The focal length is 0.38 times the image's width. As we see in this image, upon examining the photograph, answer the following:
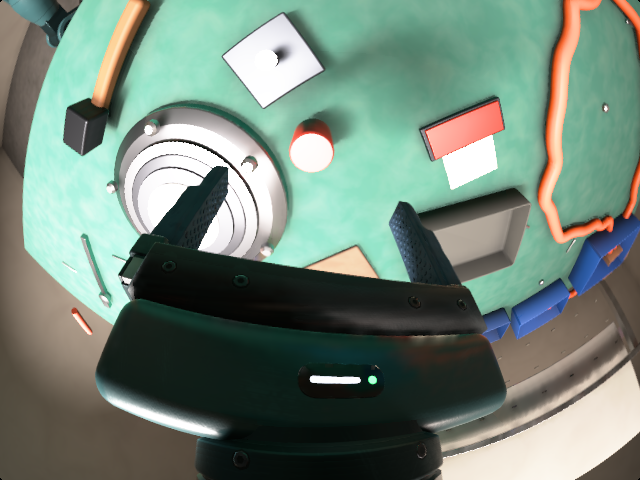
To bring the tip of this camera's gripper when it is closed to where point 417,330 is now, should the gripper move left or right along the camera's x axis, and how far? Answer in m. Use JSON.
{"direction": "right", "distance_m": 0.030}

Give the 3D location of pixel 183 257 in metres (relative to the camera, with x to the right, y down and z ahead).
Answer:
(-0.038, 0.005, 0.059)

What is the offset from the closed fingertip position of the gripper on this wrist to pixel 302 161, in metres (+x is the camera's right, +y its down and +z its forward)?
(-0.014, -0.052, 0.087)

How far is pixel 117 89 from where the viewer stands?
20.0cm

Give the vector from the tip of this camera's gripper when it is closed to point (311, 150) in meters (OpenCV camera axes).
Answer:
(-0.005, -0.061, 0.079)

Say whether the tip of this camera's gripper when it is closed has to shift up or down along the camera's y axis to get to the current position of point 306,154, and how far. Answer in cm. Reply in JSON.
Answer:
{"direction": "up", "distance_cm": 5.8}

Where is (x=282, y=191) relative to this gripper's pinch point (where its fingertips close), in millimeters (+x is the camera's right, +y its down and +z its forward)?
(-45, -35, 156)

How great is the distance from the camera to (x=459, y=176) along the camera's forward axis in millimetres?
305

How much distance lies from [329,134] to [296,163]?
48 millimetres

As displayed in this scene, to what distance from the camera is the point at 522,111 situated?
0.225 metres

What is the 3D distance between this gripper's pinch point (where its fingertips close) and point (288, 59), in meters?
0.159

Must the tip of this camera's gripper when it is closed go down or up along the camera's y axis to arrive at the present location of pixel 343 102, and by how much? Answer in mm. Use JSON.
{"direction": "up", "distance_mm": 131}

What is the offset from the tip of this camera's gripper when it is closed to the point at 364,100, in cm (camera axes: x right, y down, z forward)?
(5.5, -13.4, 9.4)

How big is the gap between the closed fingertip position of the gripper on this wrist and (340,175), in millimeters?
175

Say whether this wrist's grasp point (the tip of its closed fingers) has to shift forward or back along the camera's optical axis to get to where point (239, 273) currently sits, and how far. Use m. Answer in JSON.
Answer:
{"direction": "back", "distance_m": 0.089}

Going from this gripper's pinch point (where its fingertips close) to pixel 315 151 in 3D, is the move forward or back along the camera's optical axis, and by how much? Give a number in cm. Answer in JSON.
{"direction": "forward", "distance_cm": 7.9}

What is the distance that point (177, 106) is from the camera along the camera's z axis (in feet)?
0.728

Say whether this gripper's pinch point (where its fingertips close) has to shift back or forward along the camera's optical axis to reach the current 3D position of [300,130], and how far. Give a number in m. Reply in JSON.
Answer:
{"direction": "forward", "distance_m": 0.080}

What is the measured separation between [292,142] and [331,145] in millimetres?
39

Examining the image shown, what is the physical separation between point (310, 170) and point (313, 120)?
65 millimetres
